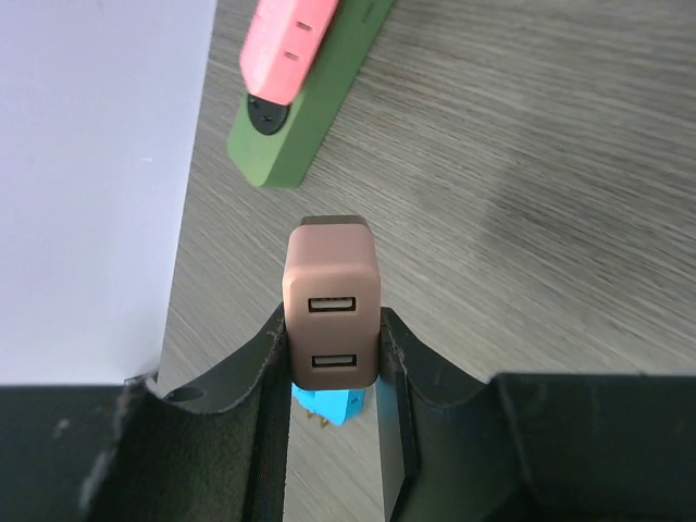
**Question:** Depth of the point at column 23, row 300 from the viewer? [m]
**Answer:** 0.366 m

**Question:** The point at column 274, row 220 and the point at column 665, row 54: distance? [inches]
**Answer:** 8.6 in

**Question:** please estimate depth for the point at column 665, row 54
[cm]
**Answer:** 14.4 cm

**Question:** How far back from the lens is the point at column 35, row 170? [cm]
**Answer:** 32.1 cm

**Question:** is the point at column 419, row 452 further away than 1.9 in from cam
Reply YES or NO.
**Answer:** YES

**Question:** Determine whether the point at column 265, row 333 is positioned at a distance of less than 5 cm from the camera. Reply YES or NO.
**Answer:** NO

